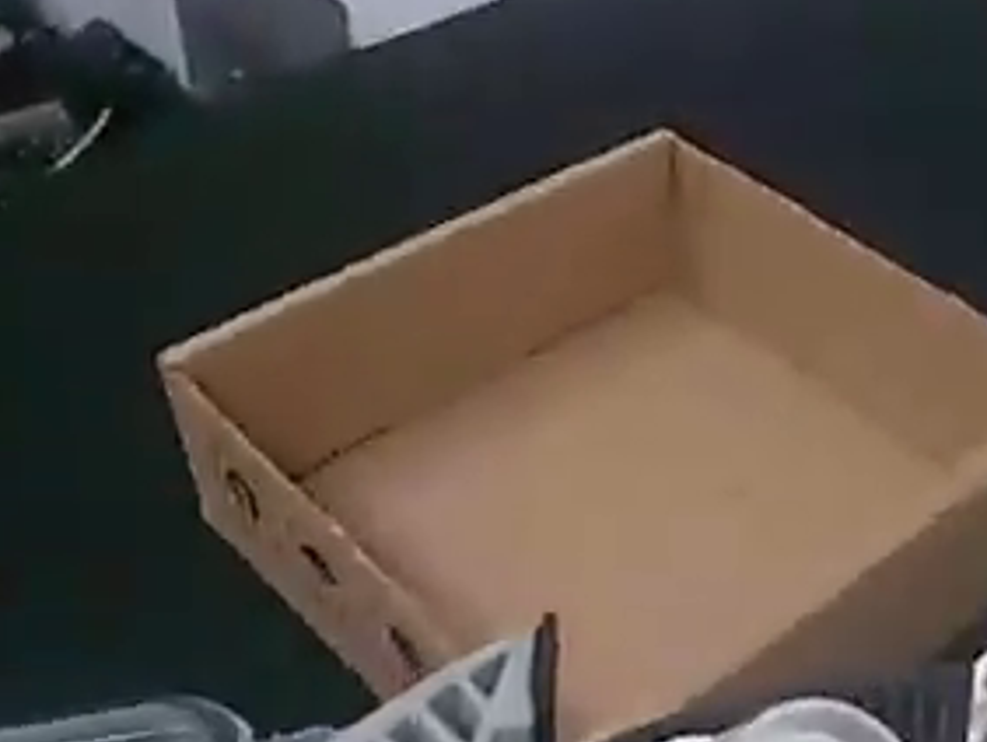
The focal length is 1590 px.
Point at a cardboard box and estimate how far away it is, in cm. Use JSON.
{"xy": [631, 404], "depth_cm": 43.4}
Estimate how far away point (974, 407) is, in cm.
40.1
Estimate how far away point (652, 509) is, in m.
0.407
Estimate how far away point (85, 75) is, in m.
1.617
